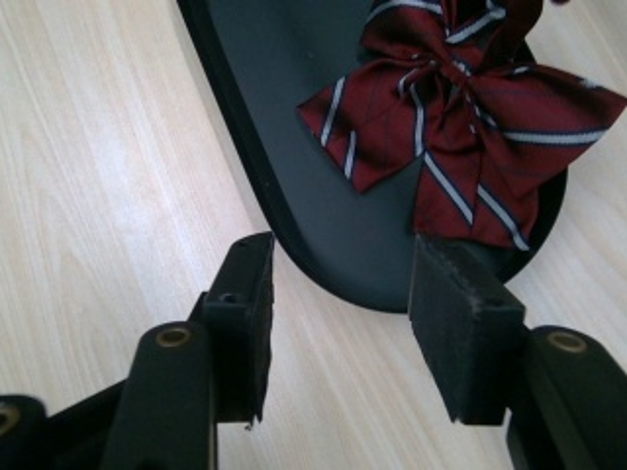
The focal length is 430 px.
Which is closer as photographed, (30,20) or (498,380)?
(498,380)

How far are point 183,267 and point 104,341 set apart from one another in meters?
0.064

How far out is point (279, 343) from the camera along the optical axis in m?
0.238

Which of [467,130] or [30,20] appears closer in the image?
[467,130]

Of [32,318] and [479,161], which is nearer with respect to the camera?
[479,161]

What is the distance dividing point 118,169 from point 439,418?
234mm

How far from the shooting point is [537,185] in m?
0.196

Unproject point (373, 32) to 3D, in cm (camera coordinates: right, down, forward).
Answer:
(3.2, -11.0, 23.1)

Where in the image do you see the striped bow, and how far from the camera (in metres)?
(463, 128), 0.215 metres

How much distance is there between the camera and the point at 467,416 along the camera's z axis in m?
0.076

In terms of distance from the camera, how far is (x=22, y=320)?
251 millimetres

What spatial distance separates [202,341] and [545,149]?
6.89 inches

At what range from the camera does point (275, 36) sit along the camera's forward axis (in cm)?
25.4

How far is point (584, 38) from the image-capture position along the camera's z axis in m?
0.243

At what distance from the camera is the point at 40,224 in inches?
10.11

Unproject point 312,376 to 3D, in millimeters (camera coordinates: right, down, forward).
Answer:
(-1, 79, 235)

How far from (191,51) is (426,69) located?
14.4cm

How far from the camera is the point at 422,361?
0.761ft
